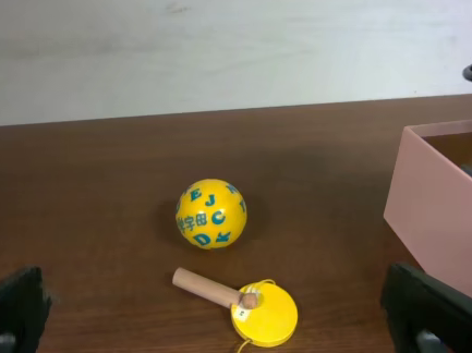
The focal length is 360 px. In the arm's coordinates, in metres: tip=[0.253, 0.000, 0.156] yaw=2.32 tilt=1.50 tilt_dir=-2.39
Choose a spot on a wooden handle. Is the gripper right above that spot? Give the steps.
Wooden handle: pixel (225, 296)
Where the gripper would land: below the picture
Gap right in the picture ≈ -0.002 m
Gap up in the picture ≈ 0.118 m
Picture right, in the arm's axes = (cos(yaw), sin(yaw)) = (cos(2.32), sin(2.32)) = (-0.681, 0.732)
Picture up, in the arm's axes = (-sin(yaw), cos(yaw)) = (-0.732, -0.681)
Move = gap right × picture right + gap up × picture up = -0.002 × (-0.681, 0.732) + 0.118 × (-0.732, -0.681) = (-0.085, -0.082) m
New position = tip + move = (0.253, 0.000) + (-0.085, -0.082) = (0.168, -0.082) m
Distance to move = √((-0.085)² + (-0.082)²) = 0.118 m
Lined up (within 0.02 m)? 0.118 ≥ 0.02, so no
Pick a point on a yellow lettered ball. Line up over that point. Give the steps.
Yellow lettered ball: pixel (210, 209)
Where the gripper would land: below the picture
Gap right in the picture ≈ -0.012 m
Gap up in the picture ≈ 0.174 m
Picture right, in the arm's axes = (cos(yaw), sin(yaw)) = (cos(2.32), sin(2.32)) = (-0.681, 0.732)
Picture up, in the arm's axes = (-sin(yaw), cos(yaw)) = (-0.732, -0.681)
Move = gap right × picture right + gap up × picture up = -0.012 × (-0.681, 0.732) + 0.174 × (-0.732, -0.681) = (-0.119, -0.127) m
New position = tip + move = (0.253, 0.000) + (-0.119, -0.127) = (0.134, -0.127) m
Distance to move = √((-0.119)² + (-0.127)²) = 0.174 m
Lined up before the move (within 0.02 m)? 0.174 ≥ 0.02, so no
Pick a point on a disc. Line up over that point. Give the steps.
Disc: pixel (264, 324)
Where the gripper would land: below the picture
Gap right in the picture ≈ 0.026 m
Gap up in the picture ≈ 0.096 m
Picture right, in the arm's axes = (cos(yaw), sin(yaw)) = (cos(2.32), sin(2.32)) = (-0.681, 0.732)
Picture up, in the arm's axes = (-sin(yaw), cos(yaw)) = (-0.732, -0.681)
Move = gap right × picture right + gap up × picture up = 0.026 × (-0.681, 0.732) + 0.096 × (-0.732, -0.681) = (-0.088, -0.046) m
New position = tip + move = (0.253, 0.000) + (-0.088, -0.046) = (0.165, -0.046) m
Distance to move = √((-0.088)² + (-0.046)²) = 0.099 m
Lined up before the move (within 0.02 m)? 0.099 ≥ 0.02, so no
